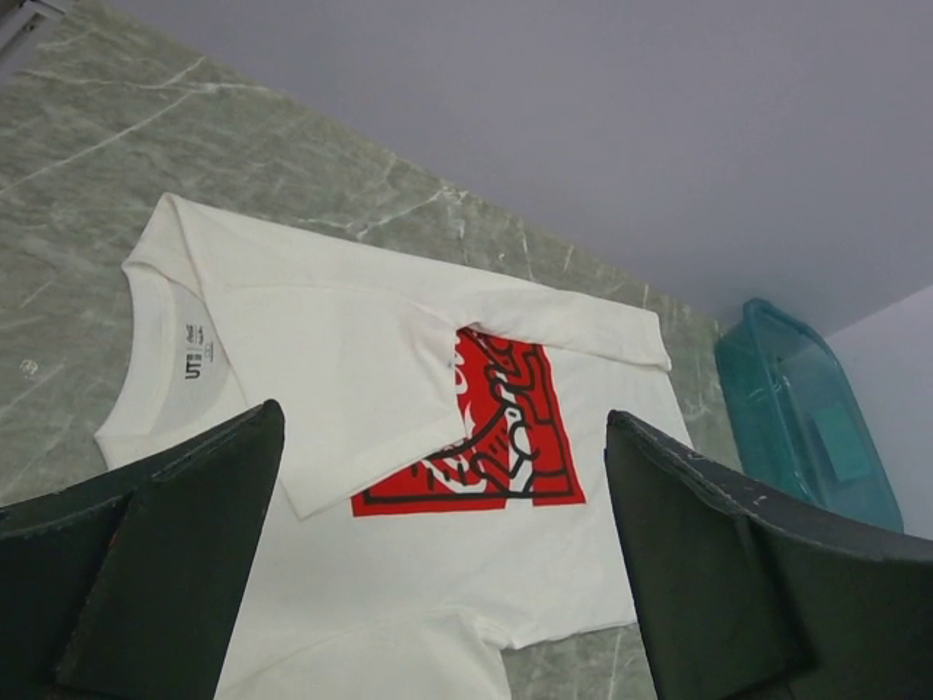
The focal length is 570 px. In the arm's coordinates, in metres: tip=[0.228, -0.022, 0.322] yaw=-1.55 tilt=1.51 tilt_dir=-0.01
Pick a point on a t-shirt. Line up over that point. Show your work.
T-shirt: at (445, 393)
Going straight down, the gripper lands at: (199, 615)
Error right in the picture ≈ 0.168 m
Error up in the picture ≈ 0.220 m
Picture right, in the arm's axes = (cos(yaw), sin(yaw)) = (cos(-1.55), sin(-1.55)) = (0.021, -1.000)
Picture up, in the arm's axes = (-sin(yaw), cos(yaw)) = (1.000, 0.021)
Move = error right × picture right + error up × picture up = 0.168 × (0.021, -1.000) + 0.220 × (1.000, 0.021) = (0.224, -0.163) m
New position = tip + move = (0.228, -0.022) + (0.224, -0.163) = (0.452, -0.185) m
Length of the move = √(0.224² + (-0.163)²) = 0.277 m
Lined up before moving (within 0.02 m)? 0.277 ≥ 0.02, so no
